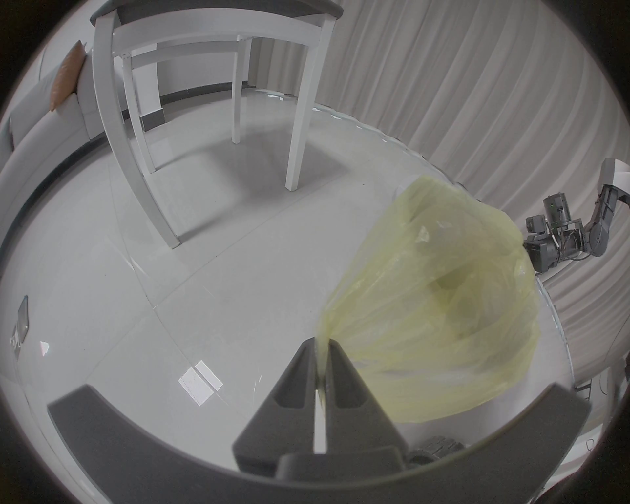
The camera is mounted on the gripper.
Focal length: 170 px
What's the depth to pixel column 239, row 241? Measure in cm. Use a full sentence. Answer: The range from the camera to pixel column 239, row 241 is 34.6 cm.
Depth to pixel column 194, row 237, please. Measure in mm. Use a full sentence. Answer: Relative to the camera, pixel column 194, row 237 sits at a depth of 324 mm.
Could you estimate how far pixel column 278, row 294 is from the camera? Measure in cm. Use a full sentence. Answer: Pixel column 278, row 294 sits 30.7 cm from the camera.
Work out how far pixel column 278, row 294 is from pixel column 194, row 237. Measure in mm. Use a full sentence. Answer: Pixel column 278, row 294 and pixel column 194, row 237 are 226 mm apart.
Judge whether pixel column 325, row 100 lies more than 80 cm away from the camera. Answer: Yep.
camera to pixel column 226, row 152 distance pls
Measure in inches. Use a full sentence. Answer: In this image, the depth of pixel column 226, row 152 is roughly 20.6 in.
